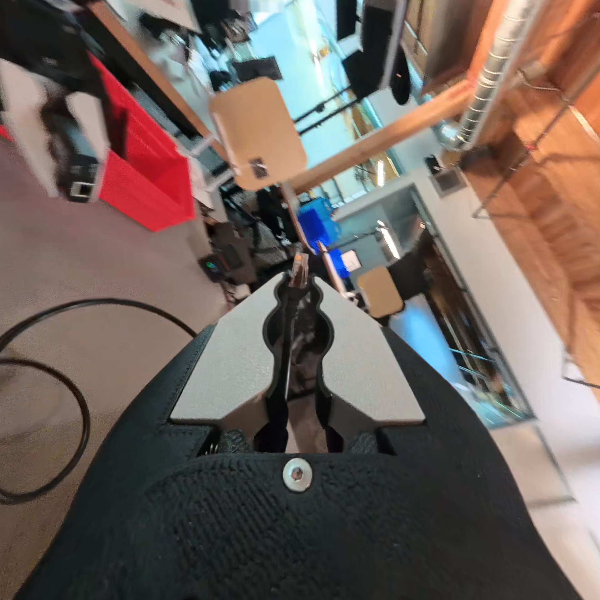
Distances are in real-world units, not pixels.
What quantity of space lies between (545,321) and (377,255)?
2337 millimetres

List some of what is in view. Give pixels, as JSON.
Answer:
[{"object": "black ethernet cord", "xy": [65, 383]}, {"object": "red bin", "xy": [146, 175]}]

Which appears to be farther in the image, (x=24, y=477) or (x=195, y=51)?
(x=195, y=51)

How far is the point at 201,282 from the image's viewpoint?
0.663m

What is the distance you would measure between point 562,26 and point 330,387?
3.939 m

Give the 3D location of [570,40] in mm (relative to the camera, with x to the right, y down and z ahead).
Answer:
(2334, -2239, 2172)

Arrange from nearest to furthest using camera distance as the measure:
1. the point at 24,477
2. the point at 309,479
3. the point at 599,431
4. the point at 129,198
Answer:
the point at 309,479 → the point at 24,477 → the point at 129,198 → the point at 599,431

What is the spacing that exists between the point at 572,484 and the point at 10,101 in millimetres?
5142

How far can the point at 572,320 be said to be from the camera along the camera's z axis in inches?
123.70

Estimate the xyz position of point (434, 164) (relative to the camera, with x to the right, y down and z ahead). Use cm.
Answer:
(203.3, -204.8, 380.5)

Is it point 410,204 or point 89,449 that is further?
point 410,204

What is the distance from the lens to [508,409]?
3.399 metres

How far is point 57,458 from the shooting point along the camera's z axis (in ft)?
0.912

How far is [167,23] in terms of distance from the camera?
0.700 m

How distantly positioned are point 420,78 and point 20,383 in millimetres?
4586

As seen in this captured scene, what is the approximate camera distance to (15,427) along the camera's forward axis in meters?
0.258

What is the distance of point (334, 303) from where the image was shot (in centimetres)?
10.8

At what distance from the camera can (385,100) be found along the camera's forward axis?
4.254m
